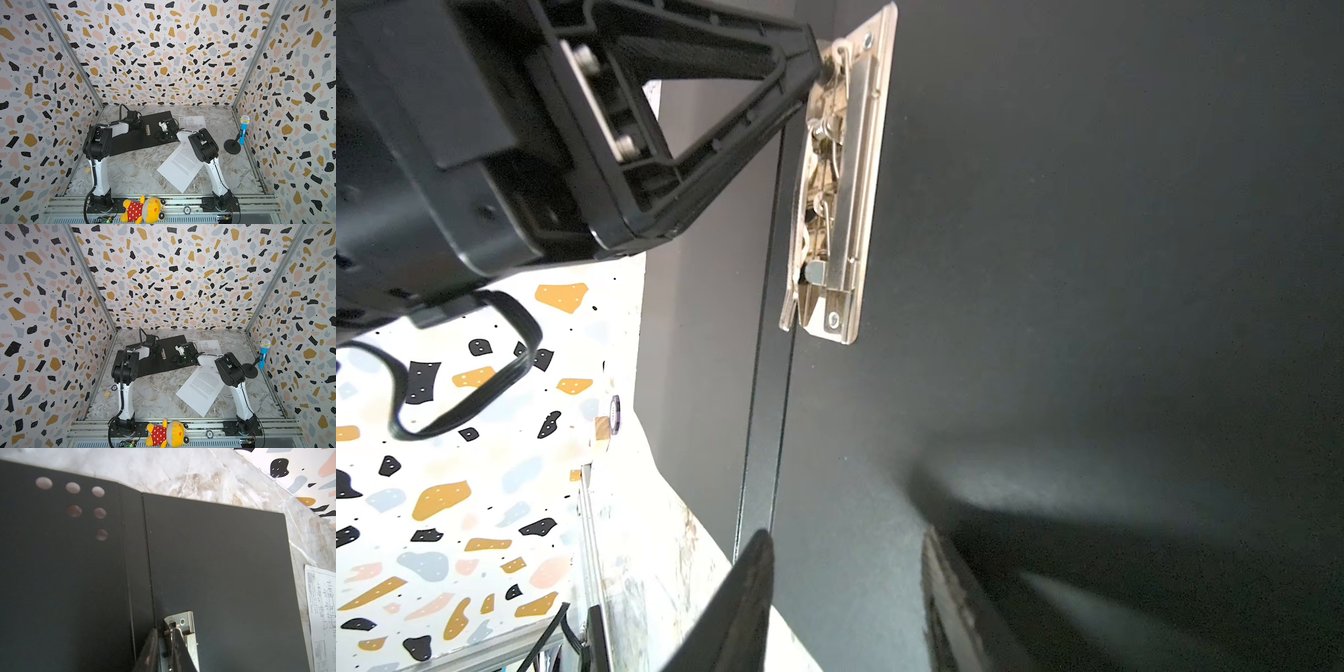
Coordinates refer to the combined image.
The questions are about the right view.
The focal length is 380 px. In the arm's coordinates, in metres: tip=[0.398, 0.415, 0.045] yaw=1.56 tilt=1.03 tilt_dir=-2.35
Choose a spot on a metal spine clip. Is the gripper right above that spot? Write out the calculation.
Metal spine clip: at (843, 192)
Where the gripper would land: (890, 532)
Gap right in the picture ≈ -0.009 m
Gap up in the picture ≈ 0.096 m
Picture right, in the arm's axes = (cos(yaw), sin(yaw)) = (cos(1.56), sin(1.56)) = (0.011, 1.000)
Picture up, in the arm's axes = (-sin(yaw), cos(yaw)) = (-1.000, 0.011)
Move = gap right × picture right + gap up × picture up = -0.009 × (0.011, 1.000) + 0.096 × (-1.000, 0.011) = (-0.096, -0.008) m
Goal = tip + move = (0.398, 0.415) + (-0.096, -0.008) = (0.302, 0.407) m
Length of the move = √((-0.096)² + (-0.008)²) = 0.096 m
Lined up (within 0.02 m)? 0.096 ≥ 0.02, so no
